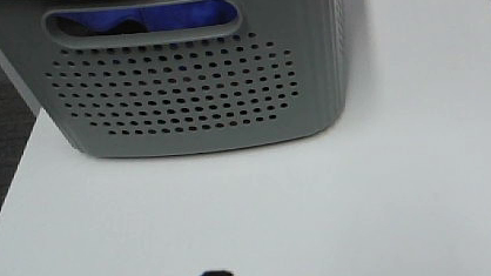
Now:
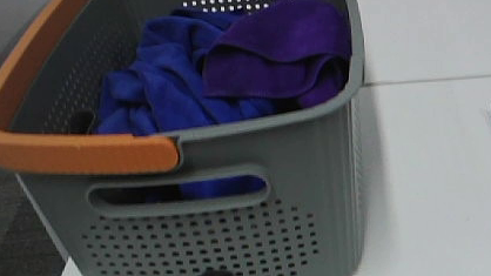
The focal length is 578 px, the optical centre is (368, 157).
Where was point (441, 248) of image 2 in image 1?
[425, 97]
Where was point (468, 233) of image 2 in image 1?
[454, 82]
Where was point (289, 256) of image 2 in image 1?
[267, 98]
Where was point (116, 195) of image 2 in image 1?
[78, 28]
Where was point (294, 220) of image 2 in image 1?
[270, 56]
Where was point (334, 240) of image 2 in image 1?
[313, 80]
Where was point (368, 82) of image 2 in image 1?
out of view
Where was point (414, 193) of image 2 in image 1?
[398, 45]
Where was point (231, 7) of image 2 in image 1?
out of view
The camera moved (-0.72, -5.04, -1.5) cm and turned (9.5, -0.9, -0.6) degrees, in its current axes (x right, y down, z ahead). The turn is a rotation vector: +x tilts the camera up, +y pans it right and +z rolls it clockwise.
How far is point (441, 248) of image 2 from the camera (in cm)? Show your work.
Same point in image 1: (425, 97)
Lens distortion: small
With the camera's turn undone = (425, 97) rotated by (-9.5, 0.9, 0.6) degrees = (434, 194)
Shift in y = 194 − 248 = -54 px
Pixels from centre = 194 − 157 = 37 px
Depth = (focal length × move down − pixels from centre × move ahead) ÷ shift = (578 × (-5.04) − 37 × (-1.5)) ÷ (-54) = (-2913.12 − (-55.5)) ÷ (-54) = -2857.62 ÷ (-54) = 52.9 cm
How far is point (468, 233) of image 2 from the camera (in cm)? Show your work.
Same point in image 1: (454, 82)
Lens distortion: small
With the camera's turn undone = (454, 82) rotated by (-9.5, 0.9, 0.6) degrees = (463, 179)
Shift in y = 179 − 233 = -54 px
Pixels from centre = 179 − 157 = 22 px
Depth = (focal length × move down − pixels from centre × move ahead) ÷ shift = (578 × (-5.04) − 22 × (-1.5)) ÷ (-54) = (-2913.12 − (-33)) ÷ (-54) = -2880.12 ÷ (-54) = 53.3 cm
